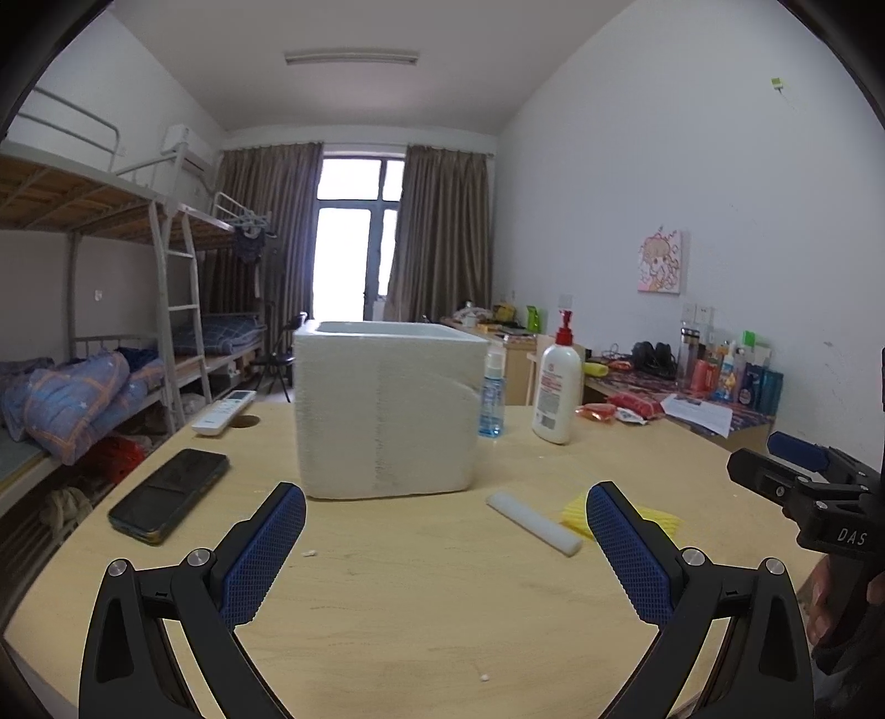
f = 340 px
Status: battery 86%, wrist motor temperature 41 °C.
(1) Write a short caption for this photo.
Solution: Gripper over a dorm room table
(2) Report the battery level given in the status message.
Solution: The battery level is 86%.
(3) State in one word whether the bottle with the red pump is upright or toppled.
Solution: Upright
(4) Teleop here, how wide is the white square foam box @ (x=388, y=410) so I can set the jaws? Round it.
Solution: ~0.17m
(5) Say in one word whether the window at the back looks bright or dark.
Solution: Bright
